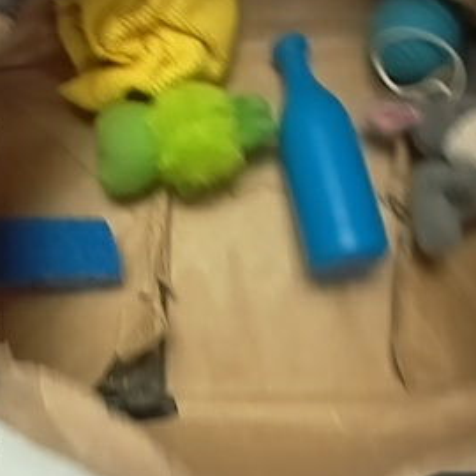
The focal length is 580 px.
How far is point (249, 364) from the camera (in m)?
0.259
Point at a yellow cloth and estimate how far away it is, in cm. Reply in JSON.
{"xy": [145, 25], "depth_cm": 23.2}
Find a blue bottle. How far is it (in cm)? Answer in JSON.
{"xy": [341, 228], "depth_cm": 22.7}
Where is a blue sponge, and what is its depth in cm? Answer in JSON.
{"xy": [7, 252], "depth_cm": 24.8}
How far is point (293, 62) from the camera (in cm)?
25.5
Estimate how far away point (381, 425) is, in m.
0.245
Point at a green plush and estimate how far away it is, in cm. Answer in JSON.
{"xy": [184, 140], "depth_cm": 23.1}
